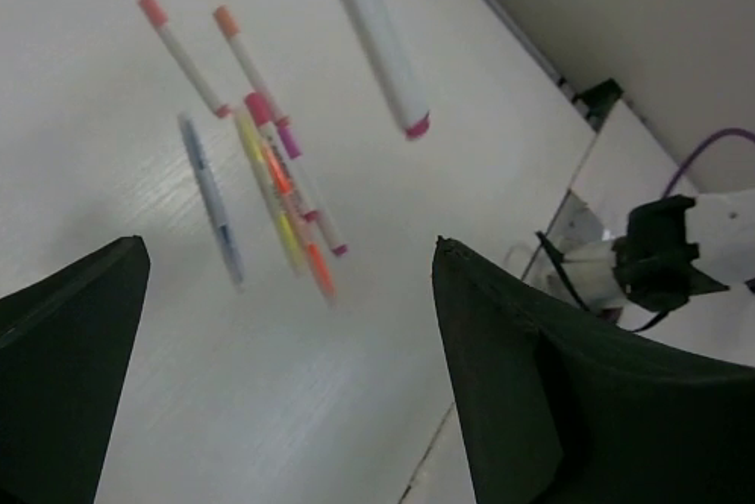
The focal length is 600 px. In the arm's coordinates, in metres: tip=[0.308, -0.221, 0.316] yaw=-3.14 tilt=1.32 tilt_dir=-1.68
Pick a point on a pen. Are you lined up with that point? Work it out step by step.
Pen: at (194, 154)
Spot straight below the gripper: (108, 376)
Offset right in the picture ~ 0.043 m
Offset up in the picture ~ 0.172 m
Picture right, in the arm's axes = (cos(yaw), sin(yaw)) = (cos(-3.14), sin(-3.14)) = (-1.000, -0.002)
Picture up, in the arm's axes = (-sin(yaw), cos(yaw)) = (0.002, -1.000)
Move = offset right * picture right + offset up * picture up = 0.043 * (-1.000, -0.002) + 0.172 * (0.002, -1.000) = (-0.043, -0.172) m
Goal = tip + move = (0.308, -0.221) + (-0.043, -0.172) = (0.265, -0.393) m
Length of the move = sqrt((-0.043)**2 + (-0.172)**2) = 0.177 m
Lined up (within 0.02 m)? 0.177 >= 0.02, so no
